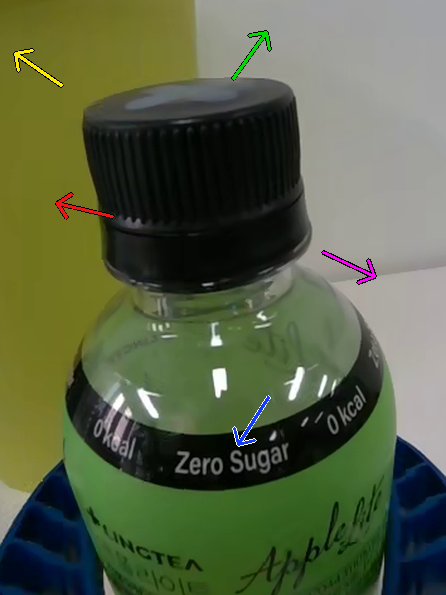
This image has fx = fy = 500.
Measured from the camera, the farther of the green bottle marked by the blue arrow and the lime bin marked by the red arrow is the lime bin.
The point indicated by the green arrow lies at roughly 30.0cm from the camera.
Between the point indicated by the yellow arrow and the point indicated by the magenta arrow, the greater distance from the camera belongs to the point indicated by the magenta arrow.
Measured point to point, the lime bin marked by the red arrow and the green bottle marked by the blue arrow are 12.4cm apart.
